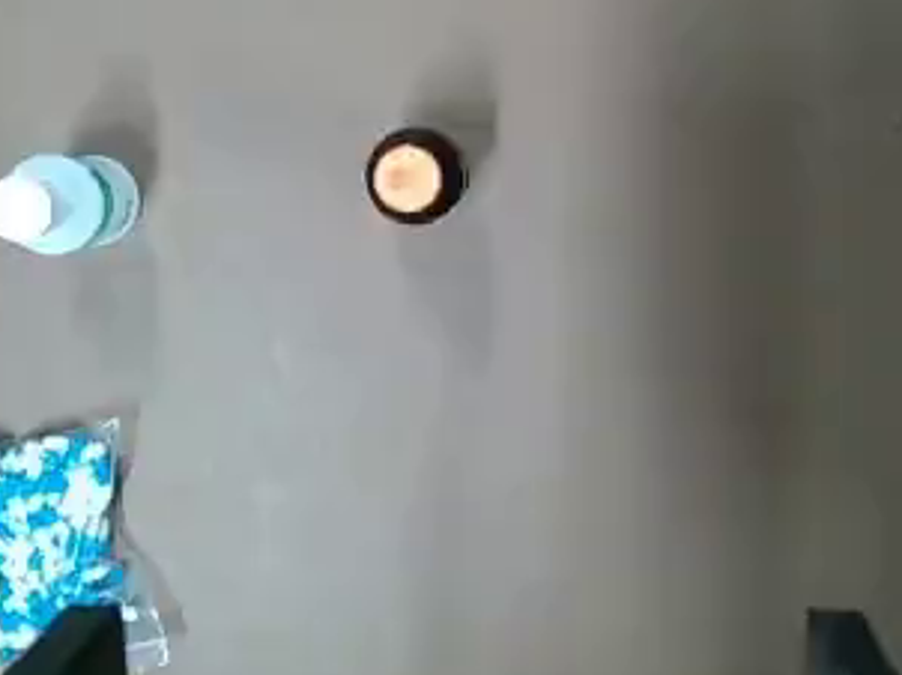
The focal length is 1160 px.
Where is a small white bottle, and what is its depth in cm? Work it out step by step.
Location: (55, 204)
Edge pixels: (62, 156), (62, 252)
Size in pixels = 252 - 156 = 96 px
Actual size ≈ 4.5 cm
Distance = focal length × actual size / size in pixels = 1160 × 4.5 / 96 = 54.4 cm
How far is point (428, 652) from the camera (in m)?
0.622
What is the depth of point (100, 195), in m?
0.548
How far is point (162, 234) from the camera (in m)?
0.601
